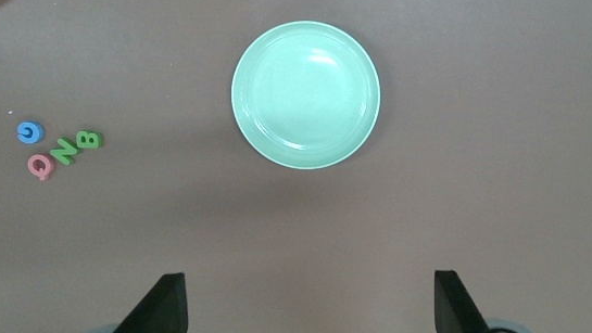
[INFO] side offset from the gripper to the mint green plate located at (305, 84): left 3.0 cm
[INFO] Up/down (gripper camera) from the gripper's centerline to the mint green plate: up
[INFO] fingertips to the mint green plate along approach axis: 42.5 cm
